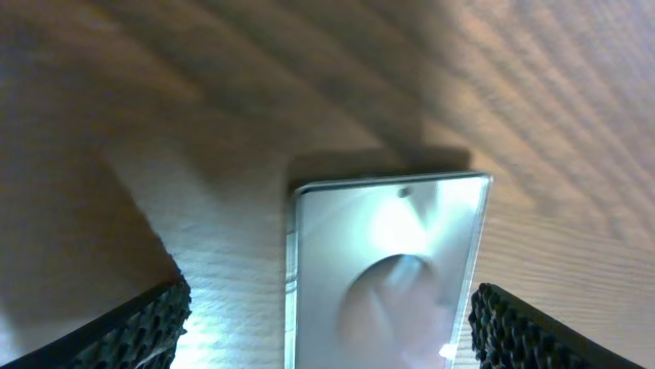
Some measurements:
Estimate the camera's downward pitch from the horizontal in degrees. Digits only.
59

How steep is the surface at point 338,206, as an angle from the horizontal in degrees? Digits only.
5

